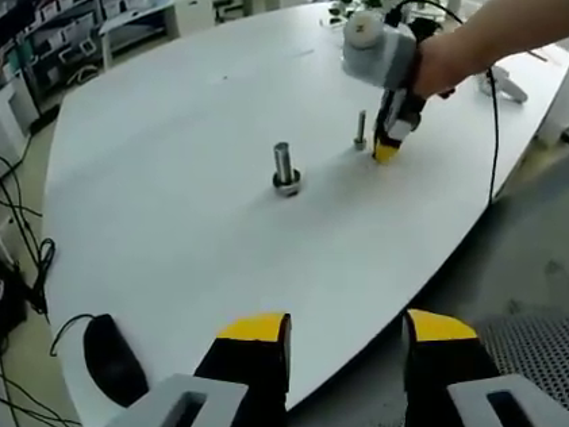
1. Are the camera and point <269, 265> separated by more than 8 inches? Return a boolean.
True
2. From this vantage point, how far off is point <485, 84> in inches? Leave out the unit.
19.0
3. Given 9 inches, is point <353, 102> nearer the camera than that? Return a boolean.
False
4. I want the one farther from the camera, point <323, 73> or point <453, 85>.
point <323, 73>
